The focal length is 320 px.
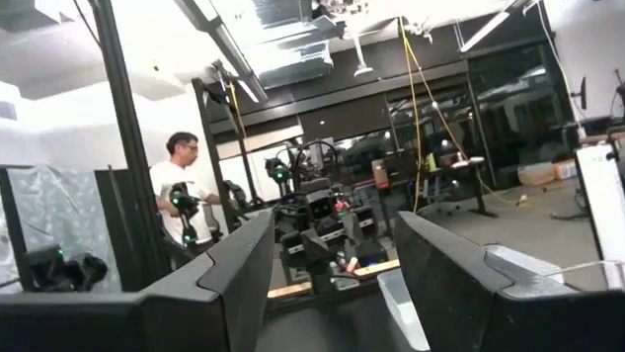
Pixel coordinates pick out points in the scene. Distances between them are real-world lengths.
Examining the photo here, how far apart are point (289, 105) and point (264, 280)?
4.903m

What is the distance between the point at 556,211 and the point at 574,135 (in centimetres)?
166.6

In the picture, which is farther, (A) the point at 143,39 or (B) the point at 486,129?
(B) the point at 486,129

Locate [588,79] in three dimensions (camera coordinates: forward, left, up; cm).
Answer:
(421.3, -367.2, 127.7)

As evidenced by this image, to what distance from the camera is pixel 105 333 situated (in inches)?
1.35

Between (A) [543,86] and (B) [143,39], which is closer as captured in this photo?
(B) [143,39]

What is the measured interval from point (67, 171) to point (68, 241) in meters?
0.688

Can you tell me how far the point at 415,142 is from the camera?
479.4 cm

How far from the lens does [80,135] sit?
130.89 inches

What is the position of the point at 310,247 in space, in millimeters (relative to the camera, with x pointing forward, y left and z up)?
(596, 4, -132)

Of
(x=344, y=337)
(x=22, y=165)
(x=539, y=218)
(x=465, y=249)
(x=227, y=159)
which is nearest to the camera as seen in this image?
(x=465, y=249)

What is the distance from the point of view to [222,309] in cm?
5.8

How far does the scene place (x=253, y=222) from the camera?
0.313 ft

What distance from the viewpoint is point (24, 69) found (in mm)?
3016

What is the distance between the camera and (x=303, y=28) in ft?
10.389

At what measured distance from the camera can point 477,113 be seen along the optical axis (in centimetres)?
481.4

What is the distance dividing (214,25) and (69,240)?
2359 mm

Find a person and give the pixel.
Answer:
[171,177]
